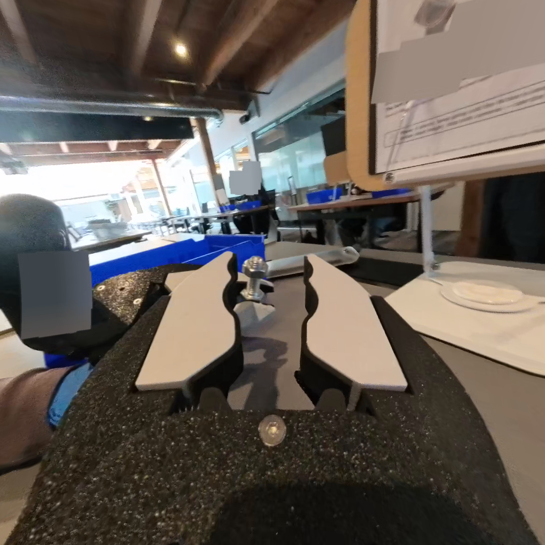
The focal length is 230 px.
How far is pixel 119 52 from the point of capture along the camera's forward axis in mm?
3619

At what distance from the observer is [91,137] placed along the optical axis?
4092mm

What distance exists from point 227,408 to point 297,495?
0.075 feet

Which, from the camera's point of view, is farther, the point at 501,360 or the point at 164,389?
the point at 501,360

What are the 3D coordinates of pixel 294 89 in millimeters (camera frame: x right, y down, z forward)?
(422, -3516, 4387)

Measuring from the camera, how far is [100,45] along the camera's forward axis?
3.427 meters

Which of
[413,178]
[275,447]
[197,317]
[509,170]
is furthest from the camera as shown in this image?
[413,178]

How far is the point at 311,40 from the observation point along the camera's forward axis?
3.723 m

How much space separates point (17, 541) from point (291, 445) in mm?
48

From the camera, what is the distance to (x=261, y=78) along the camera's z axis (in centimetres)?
473.3

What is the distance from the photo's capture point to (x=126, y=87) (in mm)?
3965

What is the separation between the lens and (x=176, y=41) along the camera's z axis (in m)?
3.654

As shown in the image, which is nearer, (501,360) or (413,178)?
(501,360)

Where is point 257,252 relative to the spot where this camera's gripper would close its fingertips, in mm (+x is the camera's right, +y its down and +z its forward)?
(-23, -23, 226)

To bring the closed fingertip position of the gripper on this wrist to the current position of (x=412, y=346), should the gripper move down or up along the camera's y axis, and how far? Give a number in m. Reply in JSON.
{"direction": "down", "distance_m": 0.033}

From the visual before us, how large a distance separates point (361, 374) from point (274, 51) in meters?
5.957

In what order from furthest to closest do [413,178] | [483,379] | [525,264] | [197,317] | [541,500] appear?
1. [525,264]
2. [413,178]
3. [483,379]
4. [541,500]
5. [197,317]

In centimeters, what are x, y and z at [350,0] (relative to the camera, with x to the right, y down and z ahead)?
(106.4, -371.8, 312.2)

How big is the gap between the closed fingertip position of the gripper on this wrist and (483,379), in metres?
0.195

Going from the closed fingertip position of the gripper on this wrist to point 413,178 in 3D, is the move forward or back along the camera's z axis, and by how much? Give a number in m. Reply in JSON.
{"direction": "forward", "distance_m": 0.118}

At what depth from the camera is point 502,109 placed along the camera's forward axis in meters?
0.208

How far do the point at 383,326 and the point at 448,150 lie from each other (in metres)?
0.271

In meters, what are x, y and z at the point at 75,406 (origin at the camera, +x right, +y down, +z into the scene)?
(-0.049, 0.033, 0.056)

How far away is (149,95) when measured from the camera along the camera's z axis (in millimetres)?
4099

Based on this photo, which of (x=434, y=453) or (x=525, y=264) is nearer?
(x=434, y=453)

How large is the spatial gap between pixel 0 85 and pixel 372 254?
531.9 cm

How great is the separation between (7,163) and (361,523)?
7.245m
